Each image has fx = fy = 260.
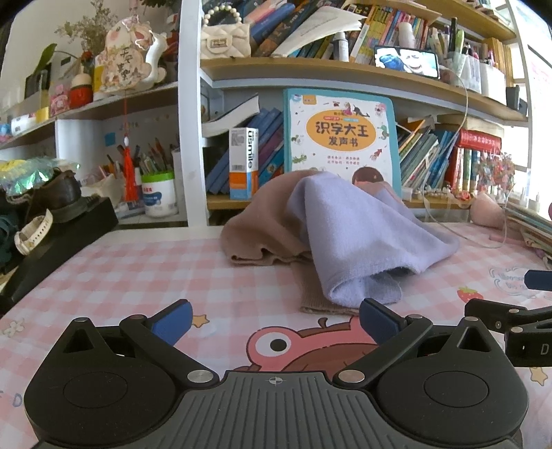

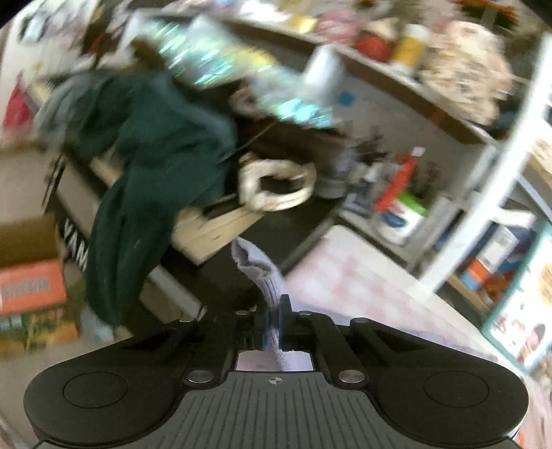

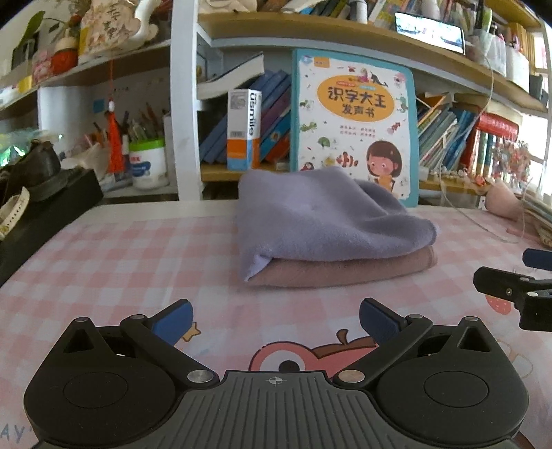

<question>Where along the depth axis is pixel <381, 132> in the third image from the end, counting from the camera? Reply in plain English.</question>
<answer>The estimated depth of pixel <381, 132> in the third image from the end from the camera is 474mm.</answer>
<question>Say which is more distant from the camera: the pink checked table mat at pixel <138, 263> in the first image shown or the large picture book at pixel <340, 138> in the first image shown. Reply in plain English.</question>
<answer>Of the pink checked table mat at pixel <138, 263> in the first image shown and the large picture book at pixel <340, 138> in the first image shown, the camera is farther from the large picture book.</answer>
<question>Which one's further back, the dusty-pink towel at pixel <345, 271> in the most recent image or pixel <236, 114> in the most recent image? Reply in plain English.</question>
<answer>Of the dusty-pink towel at pixel <345, 271> in the most recent image and pixel <236, 114> in the most recent image, the more remote from the camera is pixel <236, 114> in the most recent image.</answer>
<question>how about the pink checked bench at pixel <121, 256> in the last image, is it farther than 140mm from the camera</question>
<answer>yes</answer>
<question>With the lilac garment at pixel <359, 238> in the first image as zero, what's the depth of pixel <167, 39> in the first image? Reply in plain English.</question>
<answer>The additional distance from the camera to pixel <167, 39> in the first image, beyond the lilac garment at pixel <359, 238> in the first image, is 136mm.</answer>
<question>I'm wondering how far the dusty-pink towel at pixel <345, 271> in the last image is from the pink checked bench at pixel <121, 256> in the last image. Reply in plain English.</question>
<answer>Between the pink checked bench at pixel <121, 256> in the last image and the dusty-pink towel at pixel <345, 271> in the last image, the distance is 246mm.</answer>
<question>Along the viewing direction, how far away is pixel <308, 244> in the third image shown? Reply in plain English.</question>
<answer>Pixel <308, 244> in the third image shown is at a depth of 202mm.</answer>
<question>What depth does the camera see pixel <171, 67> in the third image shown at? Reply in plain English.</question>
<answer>The estimated depth of pixel <171, 67> in the third image shown from the camera is 316mm.</answer>
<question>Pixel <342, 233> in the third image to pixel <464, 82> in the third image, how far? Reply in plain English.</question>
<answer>Measured point to point, pixel <342, 233> in the third image and pixel <464, 82> in the third image are 599mm apart.</answer>
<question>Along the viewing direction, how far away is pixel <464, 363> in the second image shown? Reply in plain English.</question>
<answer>The distance between the lens and pixel <464, 363> in the second image shown is 54mm.</answer>
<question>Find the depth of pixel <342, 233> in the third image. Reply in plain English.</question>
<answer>Along the camera's viewing axis, pixel <342, 233> in the third image is 202mm out.</answer>
